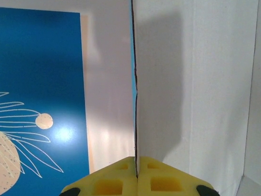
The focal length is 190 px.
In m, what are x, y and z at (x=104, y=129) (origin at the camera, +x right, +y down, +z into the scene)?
(-0.063, 0.075, 0.453)

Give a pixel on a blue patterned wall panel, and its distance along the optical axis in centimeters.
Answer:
[30,78], 38.7 centimeters

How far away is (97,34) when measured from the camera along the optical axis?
410mm

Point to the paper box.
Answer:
[197,78]

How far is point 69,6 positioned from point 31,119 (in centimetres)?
25.0

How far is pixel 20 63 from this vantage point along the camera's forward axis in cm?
37.7

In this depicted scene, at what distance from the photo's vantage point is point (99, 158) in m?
0.463

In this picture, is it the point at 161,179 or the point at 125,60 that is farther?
the point at 125,60

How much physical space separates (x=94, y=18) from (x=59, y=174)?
363 mm

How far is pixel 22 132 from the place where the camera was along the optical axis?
0.401m

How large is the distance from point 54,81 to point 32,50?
0.244 ft

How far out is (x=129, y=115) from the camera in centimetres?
46.4

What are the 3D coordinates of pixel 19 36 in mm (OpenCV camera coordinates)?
(-216, -121, 368)

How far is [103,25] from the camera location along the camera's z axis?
0.409 meters

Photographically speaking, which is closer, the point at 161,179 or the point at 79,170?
the point at 161,179

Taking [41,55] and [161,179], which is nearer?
[161,179]

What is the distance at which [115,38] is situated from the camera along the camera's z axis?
42.2 centimetres

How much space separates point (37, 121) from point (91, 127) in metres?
0.115

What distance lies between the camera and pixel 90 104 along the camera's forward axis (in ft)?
1.421
